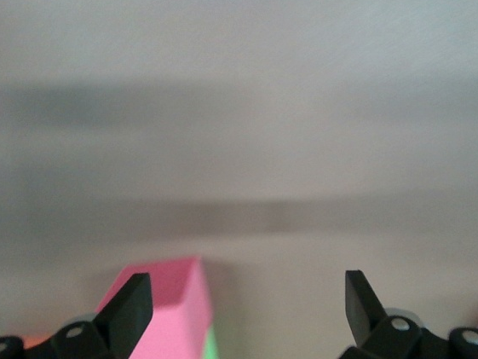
Prompt: What's the lateral misalignment of the deep pink block at column 175, row 333 relative to the jaws?
1) 5.0 cm left
2) 5.0 cm right
Response: 1

Prompt: Along the gripper's forward direction, how far do the fingertips have left to the deep pink block at column 175, row 333?
1) 3.9 cm
2) 2.7 cm
Response: 1

Prompt: In the robot's wrist image, does the tool tip move up or down to aim at the deep pink block at column 175, row 333?
1) down
2) up
Response: 1

